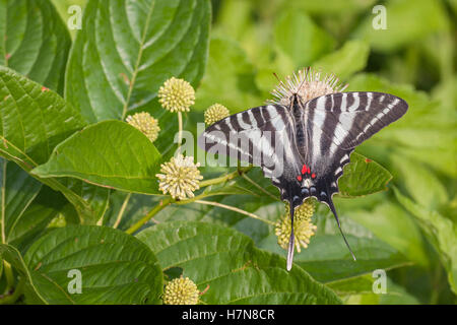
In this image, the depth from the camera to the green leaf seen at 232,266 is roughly 0.227 meters.
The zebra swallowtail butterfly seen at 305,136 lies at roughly 0.249 meters from the camera.
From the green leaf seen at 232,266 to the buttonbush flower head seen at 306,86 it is 0.066 meters.
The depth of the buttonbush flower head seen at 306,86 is 0.245 meters.
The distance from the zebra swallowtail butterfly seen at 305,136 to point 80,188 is 0.078 meters.
